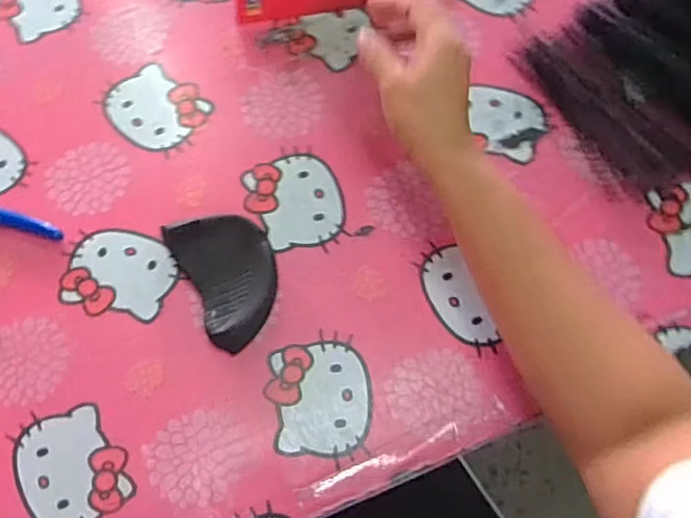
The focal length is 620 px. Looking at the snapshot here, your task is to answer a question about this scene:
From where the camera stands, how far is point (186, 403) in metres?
0.424

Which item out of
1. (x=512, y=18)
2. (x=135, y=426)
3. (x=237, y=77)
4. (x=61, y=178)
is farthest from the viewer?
(x=512, y=18)

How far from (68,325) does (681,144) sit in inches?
19.33

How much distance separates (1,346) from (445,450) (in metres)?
0.327

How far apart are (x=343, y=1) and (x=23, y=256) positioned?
0.337 metres

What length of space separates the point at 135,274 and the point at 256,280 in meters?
0.094

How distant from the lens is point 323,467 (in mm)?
424

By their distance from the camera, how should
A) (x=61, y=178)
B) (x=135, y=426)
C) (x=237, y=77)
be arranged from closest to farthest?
(x=135, y=426)
(x=61, y=178)
(x=237, y=77)

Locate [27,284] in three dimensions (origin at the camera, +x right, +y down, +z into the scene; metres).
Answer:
(-0.240, 0.019, 0.430)

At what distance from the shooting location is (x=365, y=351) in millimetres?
457

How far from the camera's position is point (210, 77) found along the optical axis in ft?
1.687

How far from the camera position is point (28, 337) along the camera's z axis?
16.50 inches

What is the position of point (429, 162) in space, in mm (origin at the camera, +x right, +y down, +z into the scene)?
(52, -64, 430)

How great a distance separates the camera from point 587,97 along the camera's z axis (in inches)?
21.45

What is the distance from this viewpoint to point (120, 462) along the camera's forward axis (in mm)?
401

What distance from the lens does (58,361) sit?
0.418 m

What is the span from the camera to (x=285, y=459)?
42.2cm

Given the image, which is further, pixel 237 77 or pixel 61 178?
pixel 237 77

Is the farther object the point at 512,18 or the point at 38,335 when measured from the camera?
the point at 512,18

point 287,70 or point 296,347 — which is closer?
point 296,347

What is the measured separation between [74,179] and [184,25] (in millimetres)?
170

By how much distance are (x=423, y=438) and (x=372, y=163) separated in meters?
0.215

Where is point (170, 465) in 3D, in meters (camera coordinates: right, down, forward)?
(-0.121, 0.143, 0.407)
